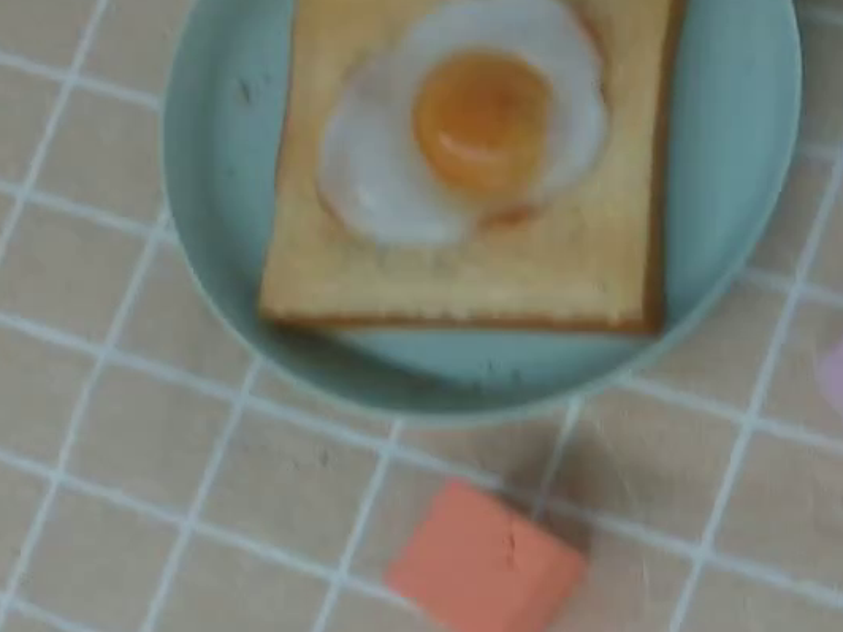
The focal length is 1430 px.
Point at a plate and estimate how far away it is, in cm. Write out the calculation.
Location: (455, 376)
Endpoints: (164, 155), (791, 155)
Apparent size = 791 - 164 = 627 px
True size ≈ 18.5 cm
Distance = focal length × true size / apparent size = 1430 × 18.5 / 627 = 42.2 cm
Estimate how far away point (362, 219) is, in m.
0.406
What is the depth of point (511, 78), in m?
0.397
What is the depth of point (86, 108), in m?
0.456
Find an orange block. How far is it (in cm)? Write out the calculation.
Location: (484, 571)
Endpoints: (417, 529), (551, 615)
Apparent size = √((551 - 417)² + (615 - 529)²) = 159 px
True size ≈ 4.2 cm
Distance = focal length × true size / apparent size = 1430 × 4.2 / 159 = 37.8 cm
